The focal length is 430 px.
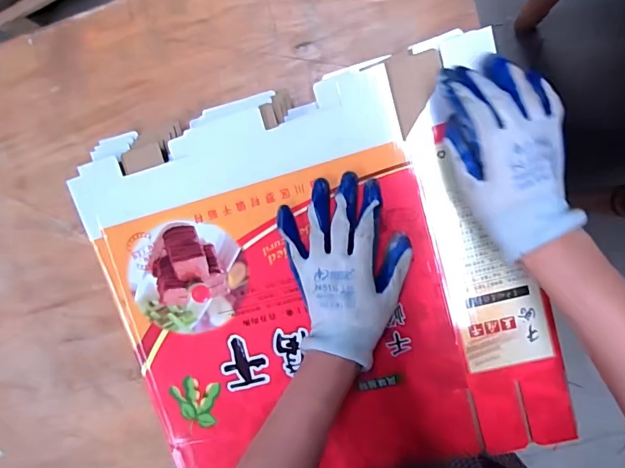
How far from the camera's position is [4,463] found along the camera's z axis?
0.608m

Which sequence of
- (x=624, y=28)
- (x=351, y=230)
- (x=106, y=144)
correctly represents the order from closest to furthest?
(x=351, y=230)
(x=106, y=144)
(x=624, y=28)

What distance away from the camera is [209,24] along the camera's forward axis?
0.530 metres

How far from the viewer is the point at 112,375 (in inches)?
22.85

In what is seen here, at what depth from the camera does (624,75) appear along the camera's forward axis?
1078 millimetres

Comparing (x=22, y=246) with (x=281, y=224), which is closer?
(x=281, y=224)

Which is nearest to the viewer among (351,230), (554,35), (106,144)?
(351,230)

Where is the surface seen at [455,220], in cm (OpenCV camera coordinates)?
(14.8, -1.3, 43.9)

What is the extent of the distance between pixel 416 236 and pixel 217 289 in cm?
22.5

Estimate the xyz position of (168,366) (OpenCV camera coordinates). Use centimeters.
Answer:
(-16.8, 15.5, 49.3)

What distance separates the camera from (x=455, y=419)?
0.435 m

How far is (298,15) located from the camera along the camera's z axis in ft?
1.696

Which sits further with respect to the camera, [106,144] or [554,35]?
[554,35]

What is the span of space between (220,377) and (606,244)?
4.092ft

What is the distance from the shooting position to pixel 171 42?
1.750 ft

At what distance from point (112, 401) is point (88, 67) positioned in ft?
1.426

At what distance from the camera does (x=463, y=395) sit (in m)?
0.431

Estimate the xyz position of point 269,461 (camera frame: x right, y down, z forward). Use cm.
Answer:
(-3.6, 19.4, 35.1)

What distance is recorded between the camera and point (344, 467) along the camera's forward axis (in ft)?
1.504

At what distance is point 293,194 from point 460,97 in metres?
0.186

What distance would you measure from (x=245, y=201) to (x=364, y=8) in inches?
10.35

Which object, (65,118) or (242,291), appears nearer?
(242,291)

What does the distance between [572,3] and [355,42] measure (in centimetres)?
91.3
